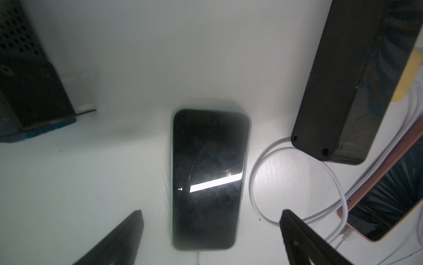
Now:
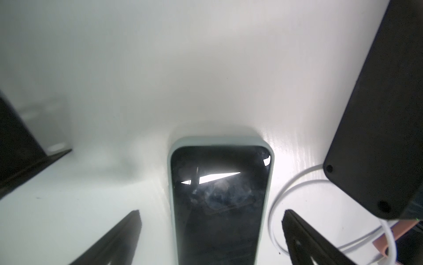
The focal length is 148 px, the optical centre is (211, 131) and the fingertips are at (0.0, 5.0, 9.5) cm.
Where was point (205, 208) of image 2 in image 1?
[197, 165]
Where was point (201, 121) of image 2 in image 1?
[197, 94]
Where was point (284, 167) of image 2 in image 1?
[261, 137]
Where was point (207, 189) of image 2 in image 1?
[200, 148]
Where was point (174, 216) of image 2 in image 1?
[172, 174]
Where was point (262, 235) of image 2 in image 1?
[243, 198]
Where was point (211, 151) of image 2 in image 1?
[204, 115]
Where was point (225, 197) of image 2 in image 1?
[214, 156]
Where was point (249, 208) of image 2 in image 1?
[232, 167]
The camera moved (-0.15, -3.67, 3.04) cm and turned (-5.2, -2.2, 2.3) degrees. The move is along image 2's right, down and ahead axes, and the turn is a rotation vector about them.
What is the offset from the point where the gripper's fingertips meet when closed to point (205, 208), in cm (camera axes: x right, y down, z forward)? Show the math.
In image 1: (197, 165)
Lens distortion: small
Without the rotation = (197, 165) rotated by (5.2, 2.2, -2.3) degrees = (204, 151)
Parallax in y = 151 - 208 = -57 px
Pixels from centre = 151 - 131 = 20 px
Depth = (focal length * move down - pixels from centre * move ahead) / parallax = (148 * (-3.67) - 20 * 3.04) / (-57) = (-543.16 - 60.8) / (-57) = -603.96 / (-57) = 10.6 cm
Right of the camera: about -0.4 cm
Down from the camera: about 5.2 cm
From the fingertips = (right, down, depth) - fingertips = (-0.4, 5.2, 10.6) - (0.0, 5.0, 9.5) = (-0.4, 0.2, 1.1) cm
Between the fingers? maybe
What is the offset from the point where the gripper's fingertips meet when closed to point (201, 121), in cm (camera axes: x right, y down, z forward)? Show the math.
In image 1: (197, 94)
Lens distortion: small
Without the rotation = (197, 94) rotated by (5.2, 2.2, -2.3) degrees = (201, 80)
Parallax in y = 80 - 121 = -41 px
Pixels from centre = 80 - 131 = -51 px
Depth = (focal length * move down - pixels from centre * move ahead) / parallax = (148 * (-3.67) - (-51) * 3.04) / (-41) = (-543.16 - (-155.04)) / (-41) = -388.12 / (-41) = 9.5 cm
Right of the camera = (x - centre x) * depth / focal length = (201 - 211) * 9.5 / 148 = -0.6 cm
Down from the camera = (y - centre y) * depth / focal length = (121 - 131) * 9.5 / 148 = -0.6 cm
From the fingertips = (right, down, depth) - fingertips = (-0.6, -0.6, 9.5) - (0.0, 5.0, 9.5) = (-0.6, -5.6, 0.0) cm
Between the fingers? no
